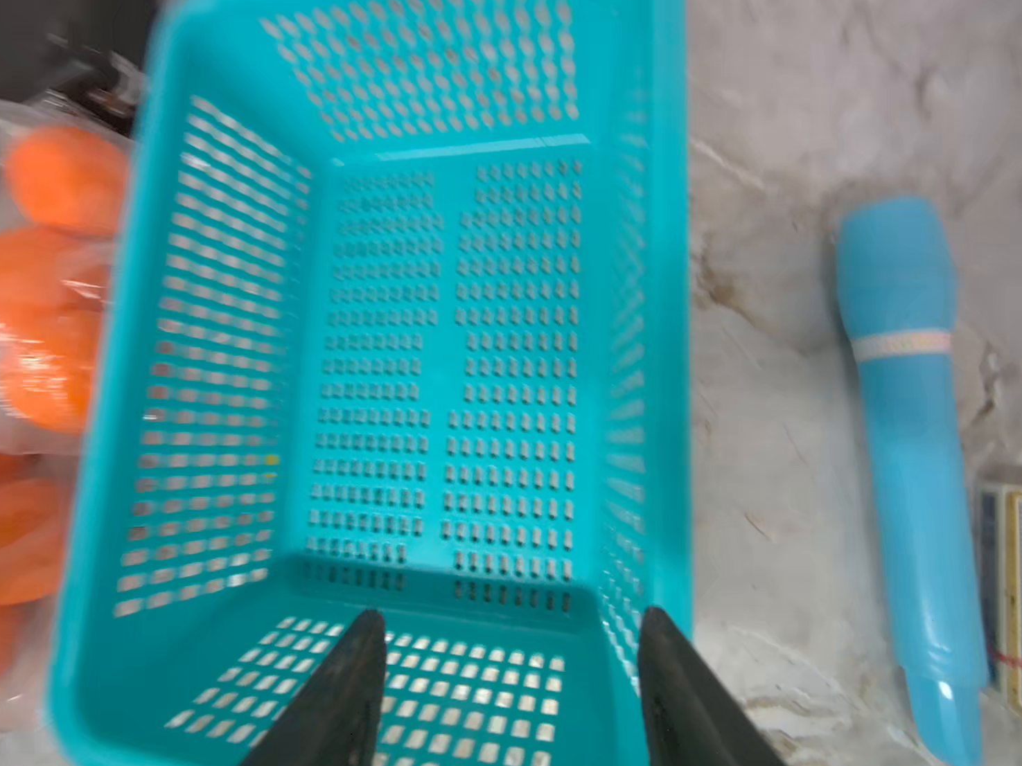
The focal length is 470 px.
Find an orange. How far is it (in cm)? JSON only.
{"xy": [66, 170], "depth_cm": 31.2}
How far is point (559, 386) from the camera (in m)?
0.28
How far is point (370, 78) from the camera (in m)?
0.27
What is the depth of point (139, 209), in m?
0.23
